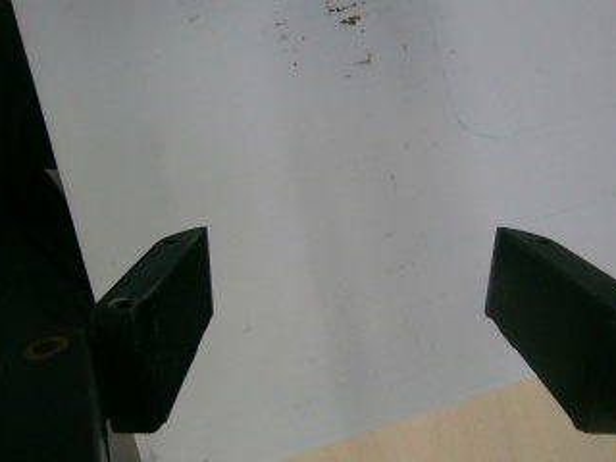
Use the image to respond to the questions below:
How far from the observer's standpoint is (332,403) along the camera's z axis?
32.0 centimetres

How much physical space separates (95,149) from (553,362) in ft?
1.022

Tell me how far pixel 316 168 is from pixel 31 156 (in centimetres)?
29.0

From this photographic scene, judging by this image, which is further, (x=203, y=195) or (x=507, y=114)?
(x=507, y=114)

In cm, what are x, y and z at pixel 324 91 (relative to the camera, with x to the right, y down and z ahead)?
(1.2, -10.6, 31.8)

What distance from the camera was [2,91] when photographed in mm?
398

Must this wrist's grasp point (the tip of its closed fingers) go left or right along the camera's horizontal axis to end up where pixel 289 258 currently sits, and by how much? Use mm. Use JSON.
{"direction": "left", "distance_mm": 23}

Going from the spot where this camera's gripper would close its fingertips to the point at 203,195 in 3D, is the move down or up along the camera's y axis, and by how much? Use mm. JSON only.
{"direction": "up", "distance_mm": 33}

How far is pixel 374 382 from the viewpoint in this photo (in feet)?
1.061

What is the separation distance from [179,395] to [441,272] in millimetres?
220

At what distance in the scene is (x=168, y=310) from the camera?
0.079 m

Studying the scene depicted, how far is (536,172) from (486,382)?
174 millimetres

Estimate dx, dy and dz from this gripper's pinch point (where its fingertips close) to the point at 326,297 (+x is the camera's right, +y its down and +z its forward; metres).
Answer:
(0.004, 0.044, 0.207)

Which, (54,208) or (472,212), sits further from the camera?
(54,208)

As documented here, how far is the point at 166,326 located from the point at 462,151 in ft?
0.994

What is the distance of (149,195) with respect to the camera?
0.307 meters

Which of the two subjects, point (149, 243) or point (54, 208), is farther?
point (54, 208)

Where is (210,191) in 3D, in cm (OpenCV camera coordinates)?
(-7.2, -2.9, 31.0)

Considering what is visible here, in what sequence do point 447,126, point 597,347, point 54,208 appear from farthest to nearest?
point 54,208
point 447,126
point 597,347

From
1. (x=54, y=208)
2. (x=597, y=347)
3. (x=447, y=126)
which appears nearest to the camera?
(x=597, y=347)

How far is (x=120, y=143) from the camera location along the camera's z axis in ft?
0.999

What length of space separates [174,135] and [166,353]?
25.7cm

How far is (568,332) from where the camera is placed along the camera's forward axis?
0.255ft

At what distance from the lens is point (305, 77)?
31.6 cm

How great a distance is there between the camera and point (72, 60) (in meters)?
0.301

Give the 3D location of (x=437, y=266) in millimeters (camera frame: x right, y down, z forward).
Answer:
(102, 28, 328)

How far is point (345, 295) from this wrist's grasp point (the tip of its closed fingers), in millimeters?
214
